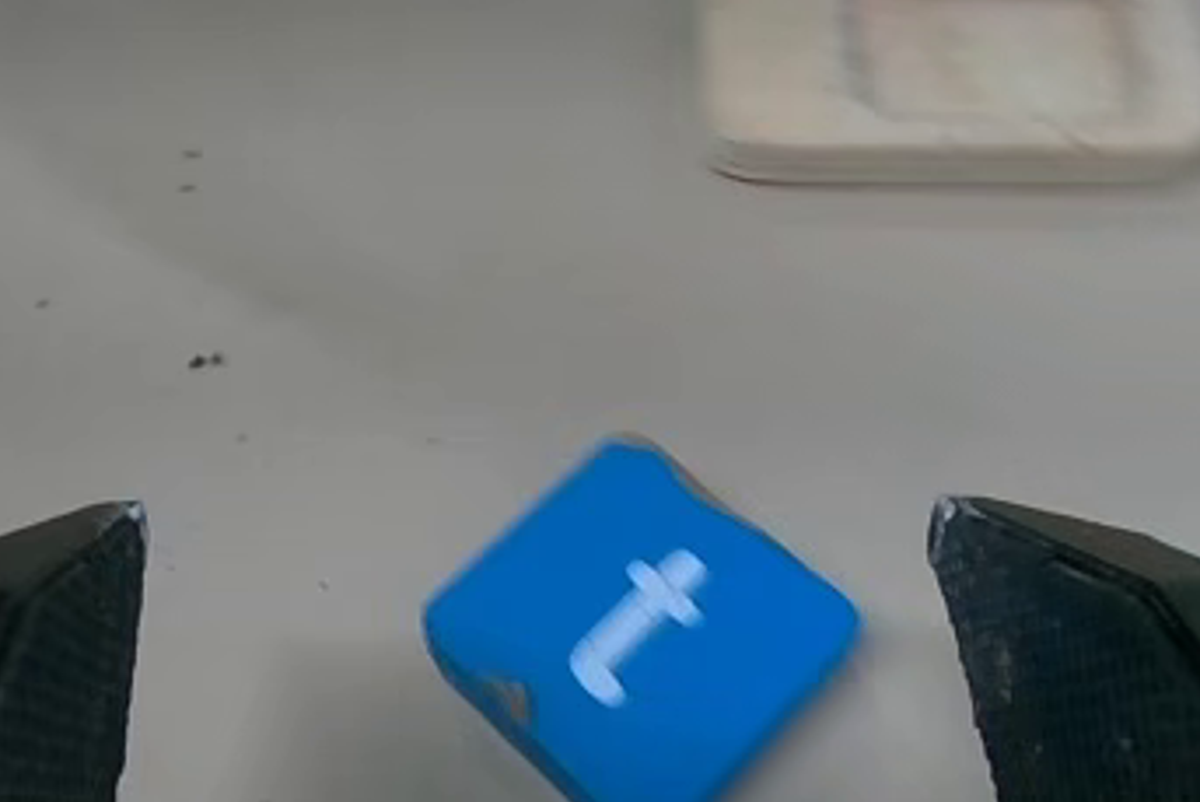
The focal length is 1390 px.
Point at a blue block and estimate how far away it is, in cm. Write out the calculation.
Position in the image: (631, 632)
Edge pixels: (521, 518), (757, 748)
Size in pixels = sqrt((757 - 521)**2 + (748 - 518)**2) = 330 px
Actual size ~ 3.0 cm
Distance = focal length * actual size / size in pixels = 1390 * 3.0 / 330 = 12.6 cm
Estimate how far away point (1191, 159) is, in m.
0.16
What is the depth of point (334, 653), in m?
0.14
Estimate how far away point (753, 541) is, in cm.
13.0
